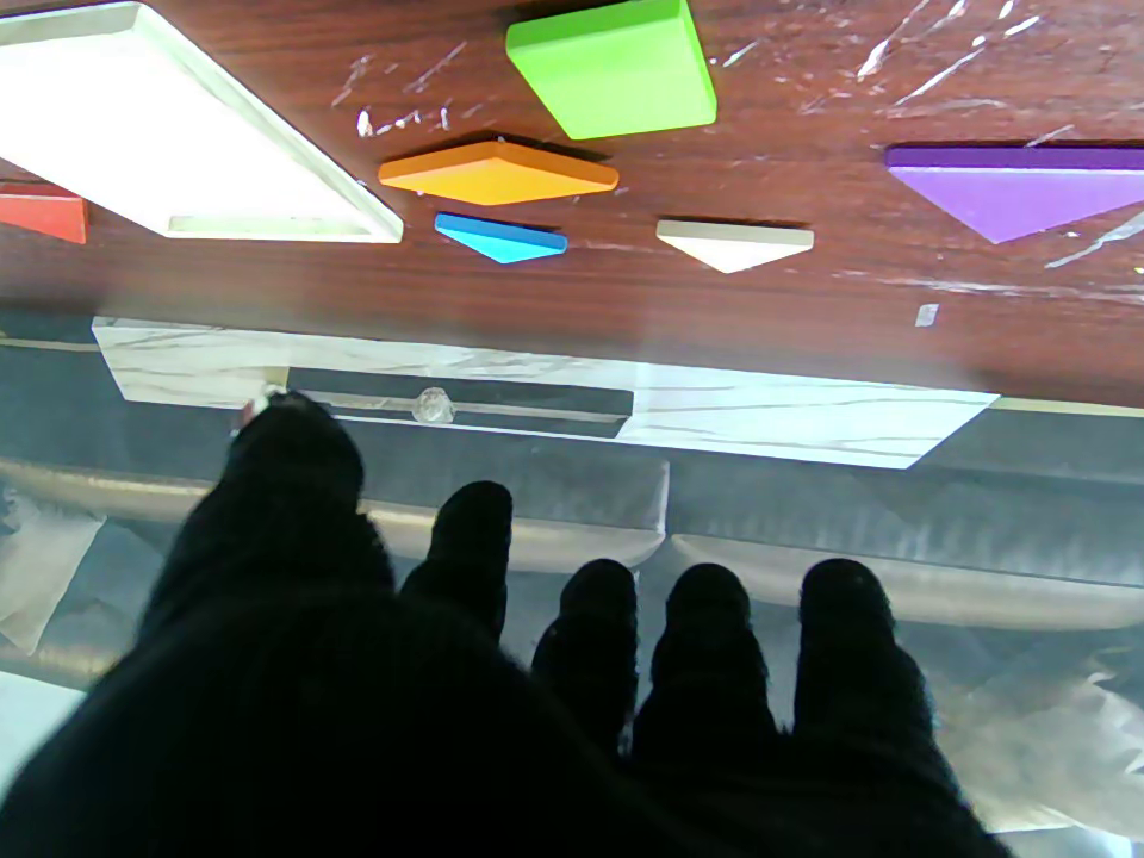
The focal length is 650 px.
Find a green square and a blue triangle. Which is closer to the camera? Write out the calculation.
Green square: at (610, 63), depth ≈ 17.7 cm
Blue triangle: at (505, 242), depth ≈ 32.0 cm
Depths: 17.7 < 32.0
Closer to the camera: green square
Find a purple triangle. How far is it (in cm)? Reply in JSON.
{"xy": [1013, 188], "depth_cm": 21.6}
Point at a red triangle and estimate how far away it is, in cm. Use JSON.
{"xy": [33, 206], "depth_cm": 35.7}
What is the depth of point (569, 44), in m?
0.171
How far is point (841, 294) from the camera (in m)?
0.359
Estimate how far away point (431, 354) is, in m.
0.671
